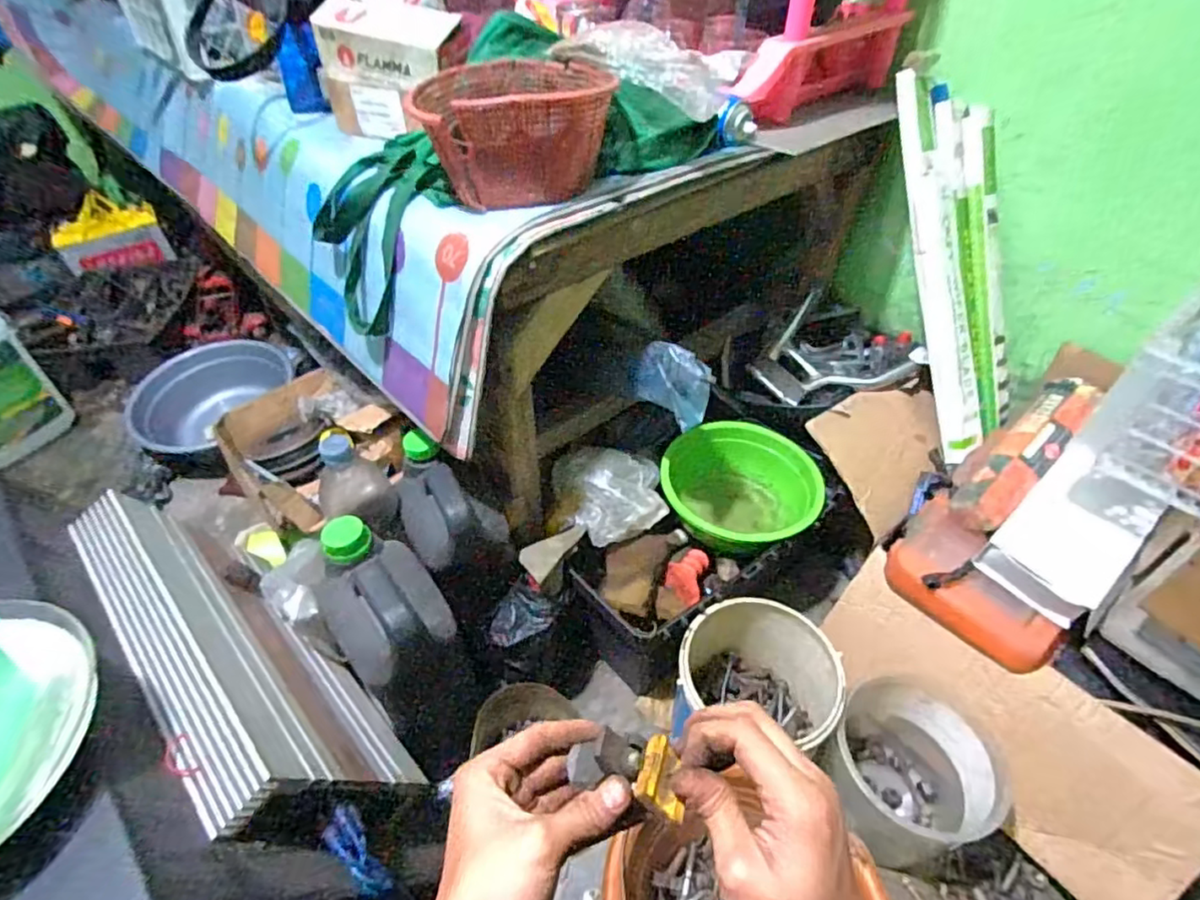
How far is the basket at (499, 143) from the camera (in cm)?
61.4
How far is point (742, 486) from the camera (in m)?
0.838
